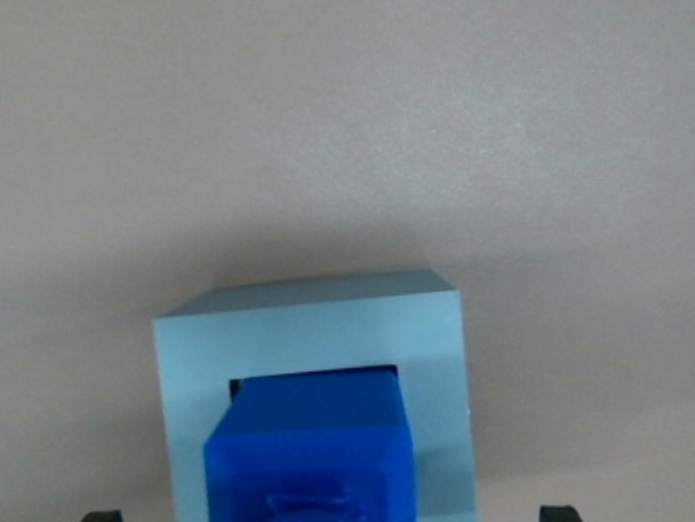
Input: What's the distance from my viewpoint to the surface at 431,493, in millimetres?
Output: 216 millimetres
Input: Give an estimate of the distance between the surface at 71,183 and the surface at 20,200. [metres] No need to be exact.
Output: 0.02 metres
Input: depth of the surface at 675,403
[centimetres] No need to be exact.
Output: 29 centimetres
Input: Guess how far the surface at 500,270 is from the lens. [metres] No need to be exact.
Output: 0.29 metres
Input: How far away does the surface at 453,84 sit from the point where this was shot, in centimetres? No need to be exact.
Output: 28 centimetres
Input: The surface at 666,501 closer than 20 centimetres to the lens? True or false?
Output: false
